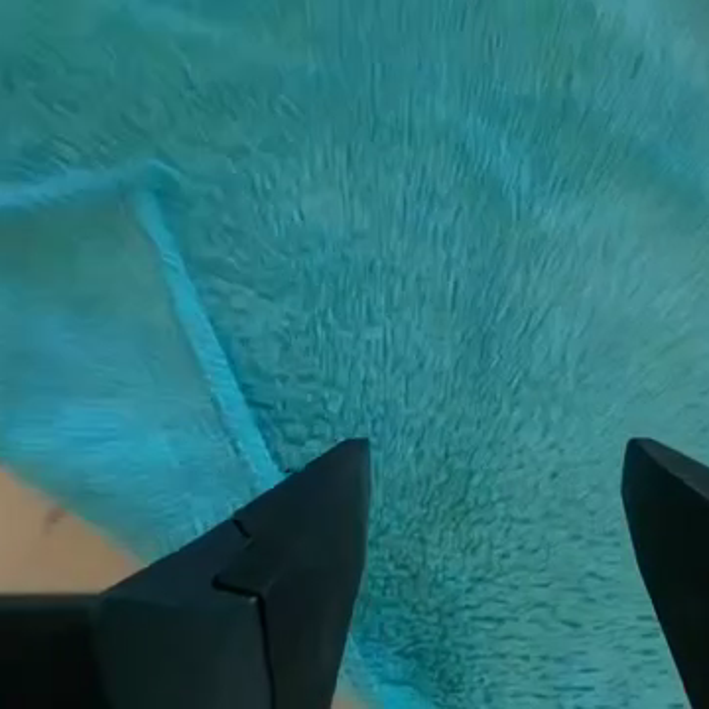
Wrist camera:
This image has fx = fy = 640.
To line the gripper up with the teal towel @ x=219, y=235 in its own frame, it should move 5.8 cm left and 3.3 cm up.
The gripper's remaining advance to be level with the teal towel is 4.4 cm.
